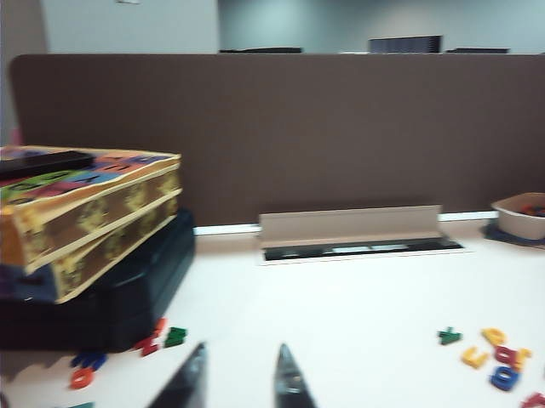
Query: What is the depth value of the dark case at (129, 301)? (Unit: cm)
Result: Around 44.0 cm
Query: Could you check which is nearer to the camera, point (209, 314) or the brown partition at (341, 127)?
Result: Point (209, 314)
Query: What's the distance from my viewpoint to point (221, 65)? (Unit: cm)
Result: Around 67.1 cm
